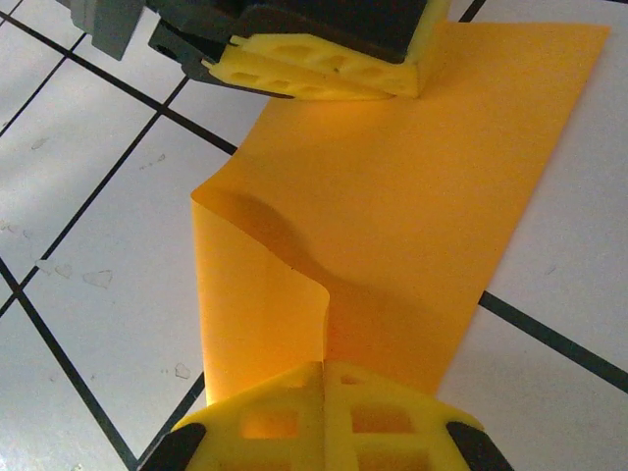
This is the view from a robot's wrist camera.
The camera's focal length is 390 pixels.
The depth of point [142, 135] is 17.2 centimeters.
The depth of point [57, 267] is 16.1 centimeters.
The depth of point [513, 228] is 10.3 centimeters.
